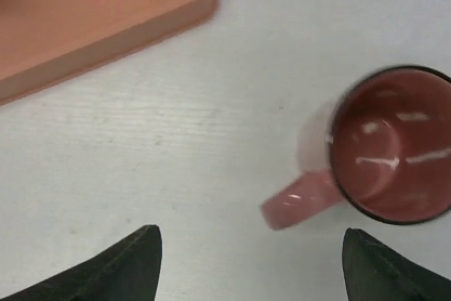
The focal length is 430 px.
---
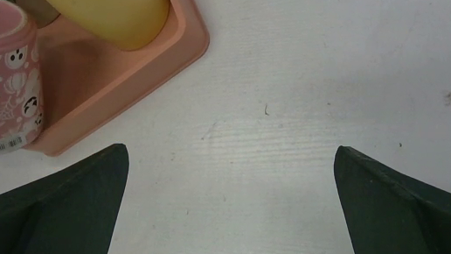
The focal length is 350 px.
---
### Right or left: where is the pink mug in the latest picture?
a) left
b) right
a)

